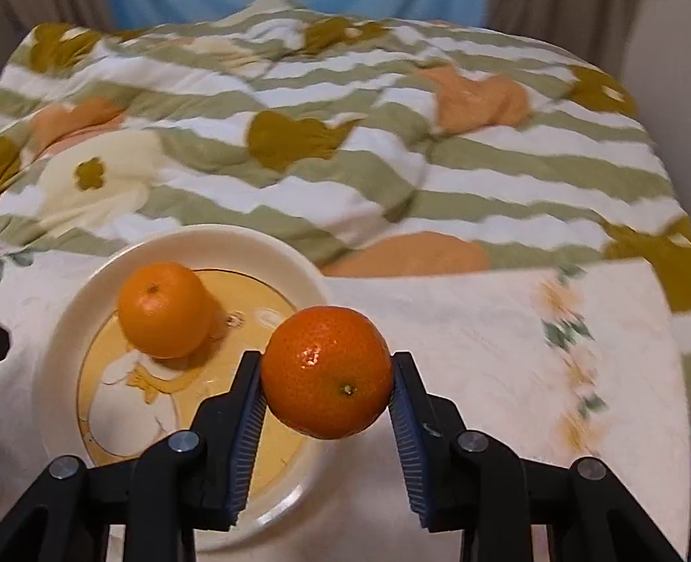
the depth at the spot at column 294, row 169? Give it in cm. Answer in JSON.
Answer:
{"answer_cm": 54.6}
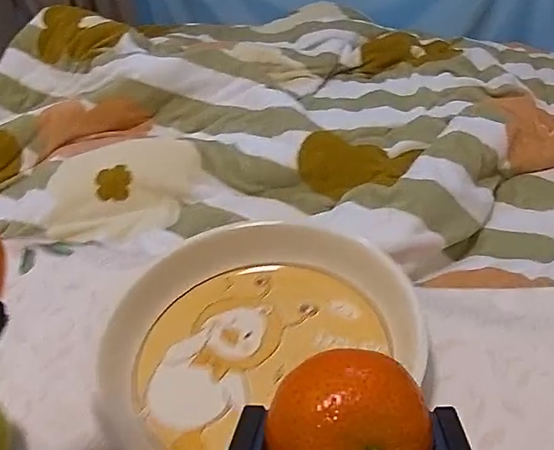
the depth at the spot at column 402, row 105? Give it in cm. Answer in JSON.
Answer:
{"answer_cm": 91.3}
